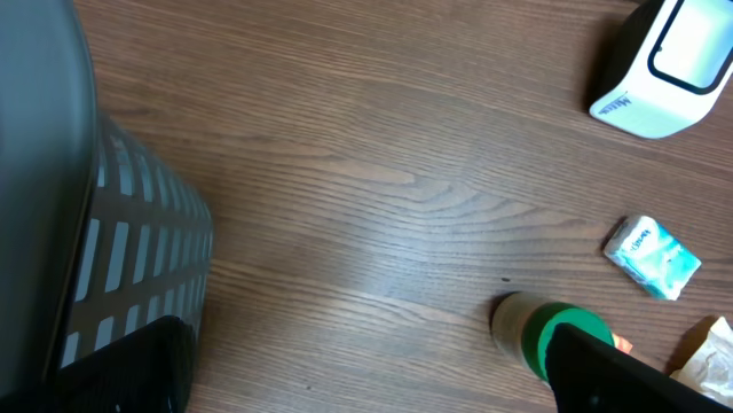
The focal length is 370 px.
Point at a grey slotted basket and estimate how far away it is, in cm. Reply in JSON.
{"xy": [146, 248], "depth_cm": 17.7}
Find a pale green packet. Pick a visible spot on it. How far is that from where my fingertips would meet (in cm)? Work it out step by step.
Where the fingertips would meet: pixel (364, 339), depth: about 9.5 cm
Pale green packet: pixel (643, 248), depth: about 36.2 cm
Ahead = object depth - fingertip depth = 36.2 - 9.5 = 26.7 cm
Right of the fingertips: about 27.2 cm
Down from the fingertips: about 0.6 cm
Distance = sqrt(ahead^2 + right^2 + down^2) = sqrt(26.7^2 + 27.2^2 + 0.6^2) = 38.1 cm
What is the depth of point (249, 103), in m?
0.361
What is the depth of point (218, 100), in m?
0.358
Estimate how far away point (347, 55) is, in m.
0.376
